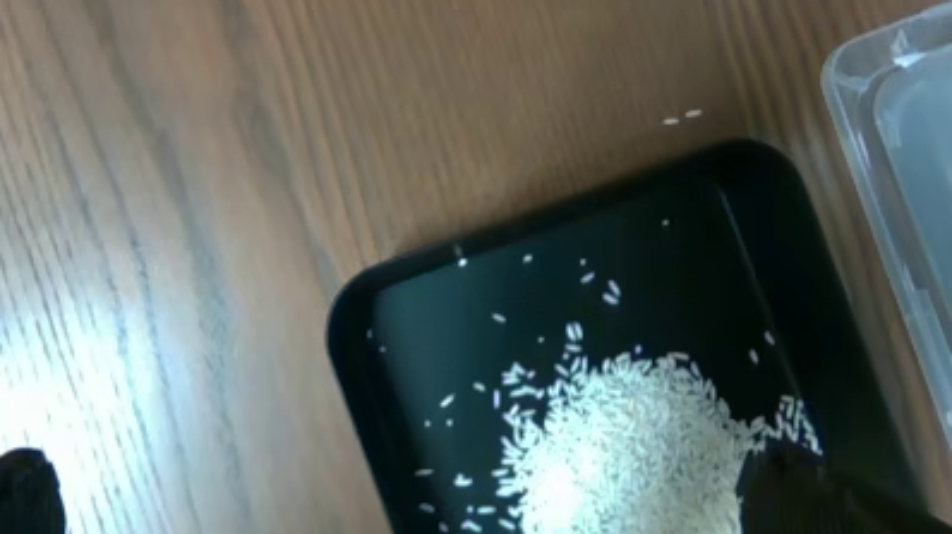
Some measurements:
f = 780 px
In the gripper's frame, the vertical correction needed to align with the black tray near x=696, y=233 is 3.0 inches down.
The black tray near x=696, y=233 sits 10.3 inches from the gripper's fingertips.
